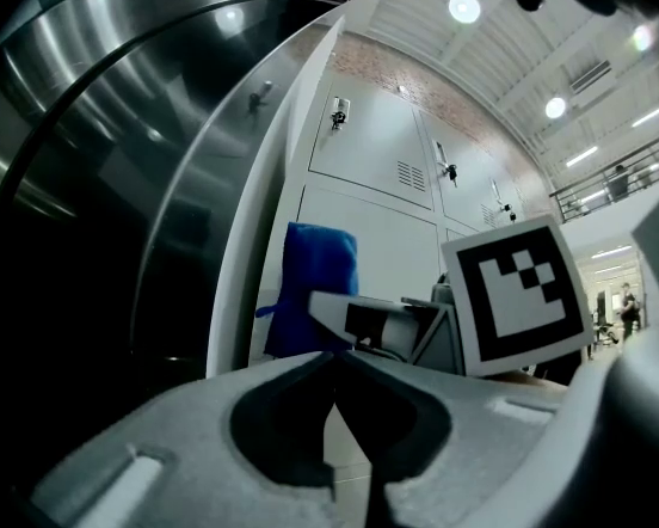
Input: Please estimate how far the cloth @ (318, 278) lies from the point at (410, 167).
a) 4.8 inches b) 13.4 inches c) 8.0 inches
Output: b
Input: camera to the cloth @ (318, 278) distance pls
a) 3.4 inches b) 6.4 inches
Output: b
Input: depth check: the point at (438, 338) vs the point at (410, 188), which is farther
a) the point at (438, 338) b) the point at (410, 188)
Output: b
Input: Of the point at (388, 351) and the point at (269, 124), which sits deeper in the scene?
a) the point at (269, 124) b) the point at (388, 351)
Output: a
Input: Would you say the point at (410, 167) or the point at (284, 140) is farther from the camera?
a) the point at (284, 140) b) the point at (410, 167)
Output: b
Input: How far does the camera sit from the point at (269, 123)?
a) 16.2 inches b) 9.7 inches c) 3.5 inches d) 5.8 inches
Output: d
